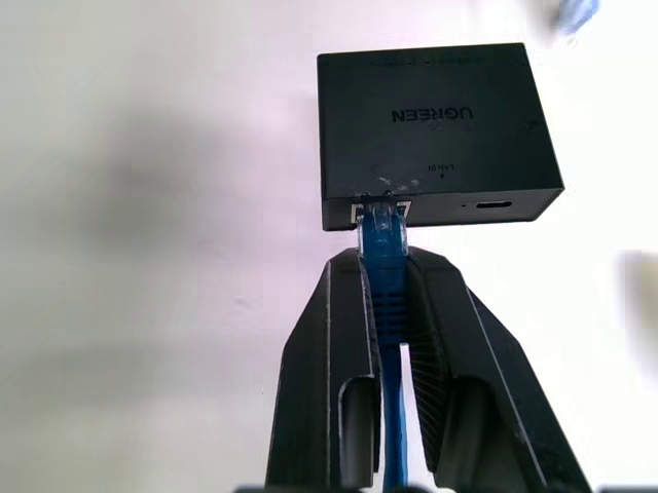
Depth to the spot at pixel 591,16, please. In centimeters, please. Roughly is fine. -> 22 cm
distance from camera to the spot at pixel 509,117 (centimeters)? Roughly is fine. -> 10 cm
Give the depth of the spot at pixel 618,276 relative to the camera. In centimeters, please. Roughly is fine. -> 18 cm
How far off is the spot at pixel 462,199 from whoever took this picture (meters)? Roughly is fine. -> 0.09 m
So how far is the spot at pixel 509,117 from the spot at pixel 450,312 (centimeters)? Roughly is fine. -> 6 cm
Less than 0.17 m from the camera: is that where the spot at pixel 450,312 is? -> yes
